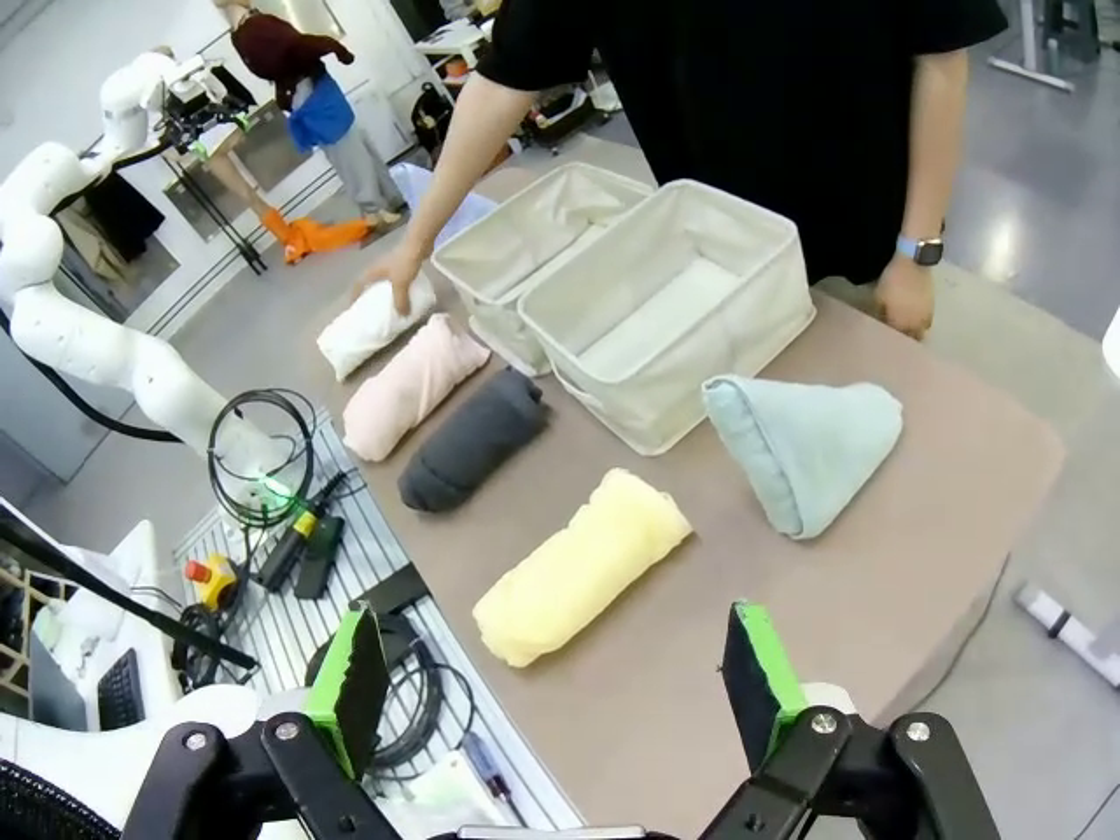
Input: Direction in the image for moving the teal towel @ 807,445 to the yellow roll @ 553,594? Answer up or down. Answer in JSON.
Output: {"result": "down"}
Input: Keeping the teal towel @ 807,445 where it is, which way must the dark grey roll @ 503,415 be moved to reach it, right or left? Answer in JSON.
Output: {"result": "right"}
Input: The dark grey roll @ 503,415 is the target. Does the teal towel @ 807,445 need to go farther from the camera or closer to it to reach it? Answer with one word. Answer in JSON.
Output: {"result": "farther"}
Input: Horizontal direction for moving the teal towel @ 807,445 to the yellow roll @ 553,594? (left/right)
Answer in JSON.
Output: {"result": "left"}
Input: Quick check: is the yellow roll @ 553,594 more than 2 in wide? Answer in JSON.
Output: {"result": true}
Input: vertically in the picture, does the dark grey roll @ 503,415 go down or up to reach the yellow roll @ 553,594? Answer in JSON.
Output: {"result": "down"}
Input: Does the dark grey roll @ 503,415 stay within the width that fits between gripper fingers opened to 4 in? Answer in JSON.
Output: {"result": true}
